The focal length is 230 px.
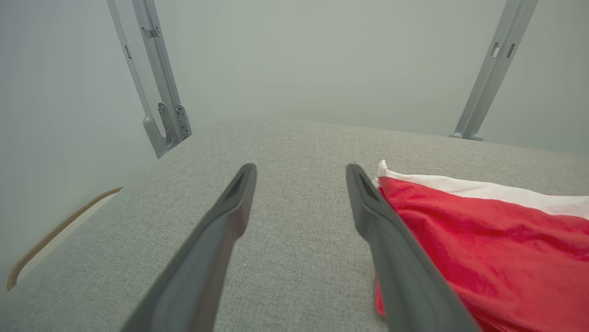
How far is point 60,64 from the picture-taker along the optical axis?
451mm

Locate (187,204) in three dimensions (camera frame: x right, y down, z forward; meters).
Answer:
(-0.124, 0.053, 0.258)

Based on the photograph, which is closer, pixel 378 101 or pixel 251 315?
pixel 251 315

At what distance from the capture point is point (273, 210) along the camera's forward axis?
0.245 metres

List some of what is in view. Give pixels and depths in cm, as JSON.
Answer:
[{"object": "shorts", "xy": [483, 230], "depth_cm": 19.2}, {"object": "plain pale wall", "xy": [322, 55], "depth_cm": 64.3}]

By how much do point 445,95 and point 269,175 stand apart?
1.992ft

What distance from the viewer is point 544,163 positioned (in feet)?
1.061

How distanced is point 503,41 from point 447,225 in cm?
62.1

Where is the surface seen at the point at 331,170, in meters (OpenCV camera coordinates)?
(0.049, 0.016, 0.300)

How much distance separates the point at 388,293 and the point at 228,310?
152 millimetres

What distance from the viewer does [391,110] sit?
68.7 centimetres

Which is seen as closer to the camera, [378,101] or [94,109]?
[94,109]

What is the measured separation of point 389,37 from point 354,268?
60.4 cm

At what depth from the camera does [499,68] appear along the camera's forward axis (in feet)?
1.858

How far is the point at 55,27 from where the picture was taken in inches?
17.04

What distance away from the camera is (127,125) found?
0.638 m

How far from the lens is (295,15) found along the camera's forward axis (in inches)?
23.67

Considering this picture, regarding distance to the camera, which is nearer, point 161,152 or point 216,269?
point 216,269
